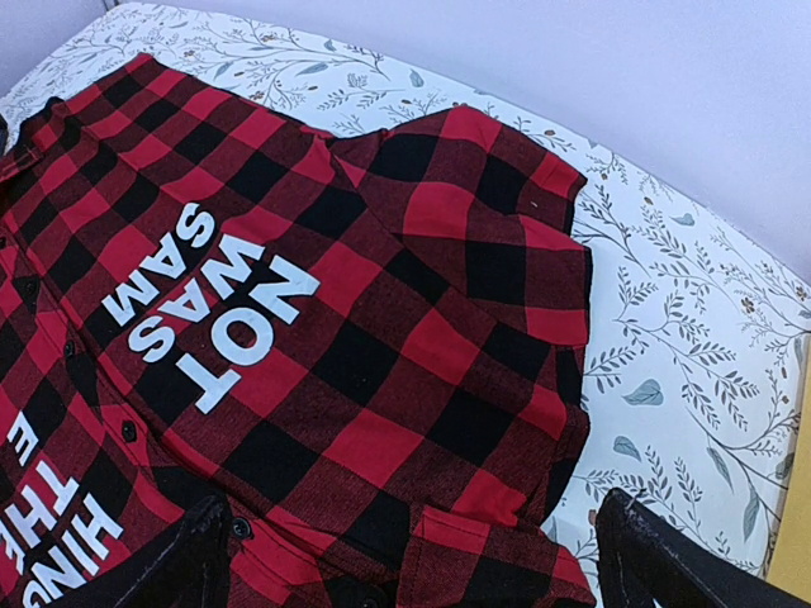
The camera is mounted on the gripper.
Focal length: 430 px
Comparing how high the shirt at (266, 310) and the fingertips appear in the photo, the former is higher.
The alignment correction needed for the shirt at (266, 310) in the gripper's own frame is 8.4 centimetres left and 2.3 centimetres down.
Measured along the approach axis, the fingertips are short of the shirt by 15.8 centimetres.
